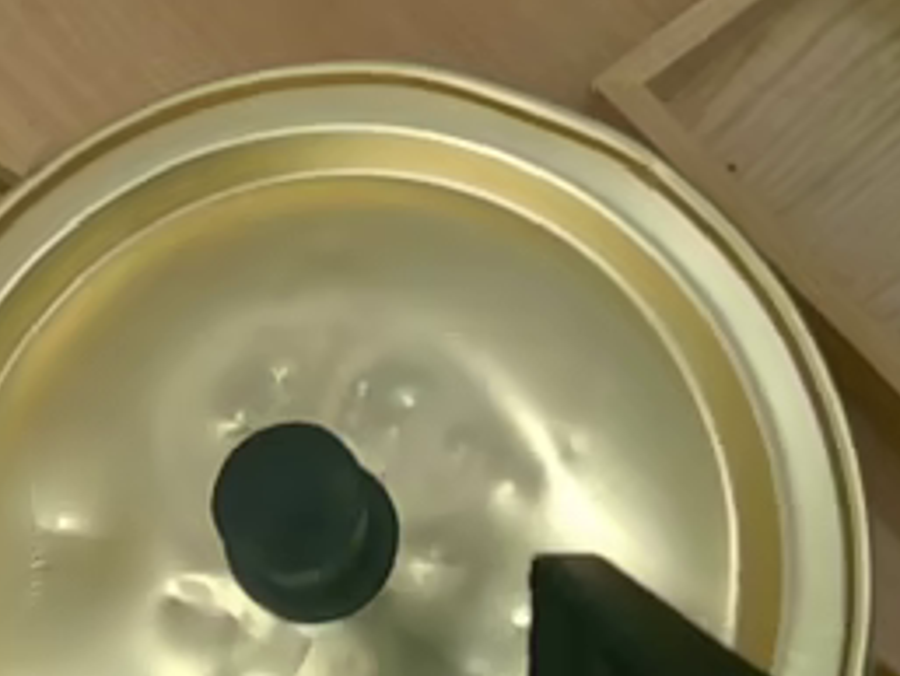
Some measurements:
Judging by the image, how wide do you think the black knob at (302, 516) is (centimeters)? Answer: 3.1 centimeters
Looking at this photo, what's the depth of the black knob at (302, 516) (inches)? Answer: 7.8 inches
